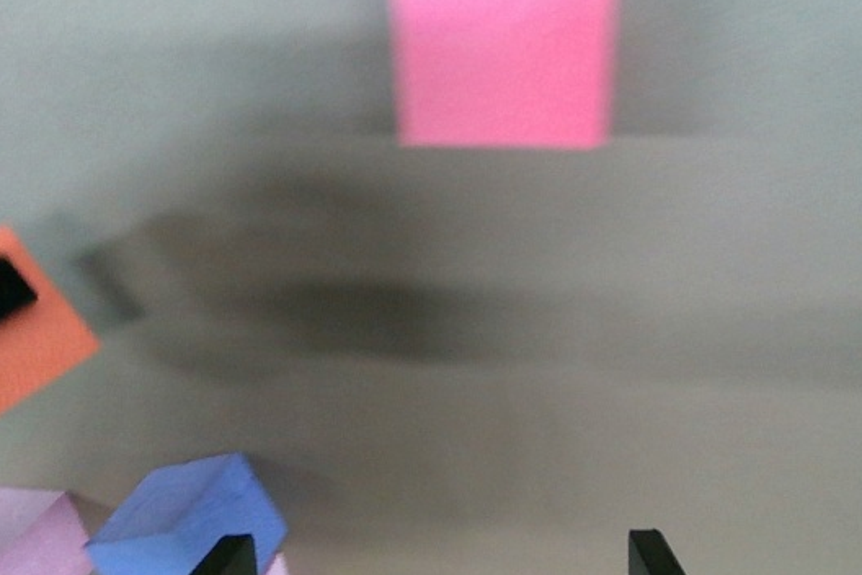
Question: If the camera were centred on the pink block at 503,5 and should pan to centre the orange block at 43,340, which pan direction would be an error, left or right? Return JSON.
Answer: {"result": "right"}

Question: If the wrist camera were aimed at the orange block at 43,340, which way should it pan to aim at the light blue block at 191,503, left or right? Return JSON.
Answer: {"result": "right"}

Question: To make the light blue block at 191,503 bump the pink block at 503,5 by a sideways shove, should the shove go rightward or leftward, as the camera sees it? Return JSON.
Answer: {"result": "rightward"}

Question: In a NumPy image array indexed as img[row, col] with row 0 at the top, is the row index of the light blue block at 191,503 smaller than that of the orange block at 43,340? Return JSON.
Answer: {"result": "no"}

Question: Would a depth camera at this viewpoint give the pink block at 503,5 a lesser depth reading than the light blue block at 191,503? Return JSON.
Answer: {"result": "yes"}

